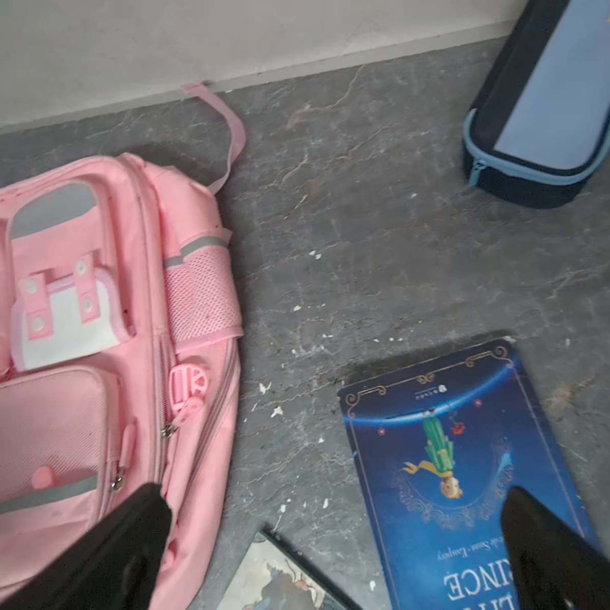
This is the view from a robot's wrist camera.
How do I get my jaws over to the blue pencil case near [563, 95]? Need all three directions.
That's 0.190 metres to the right, 0.105 metres up and 0.255 metres forward.
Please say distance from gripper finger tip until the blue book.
About 0.192 metres straight-line.
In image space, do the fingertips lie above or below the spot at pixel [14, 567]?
The fingertips appear above the spot at pixel [14, 567] in the photo.
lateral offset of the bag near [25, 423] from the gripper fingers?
Just about 0.247 metres to the left.
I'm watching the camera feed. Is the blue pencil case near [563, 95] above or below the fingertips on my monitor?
The blue pencil case near [563, 95] appears above the fingertips in the picture.
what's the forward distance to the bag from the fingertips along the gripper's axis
0.148 metres in the pointing direction.
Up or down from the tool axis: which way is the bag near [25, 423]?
In the tool frame, pointing straight at the bag near [25, 423] requires the gripper to move down.
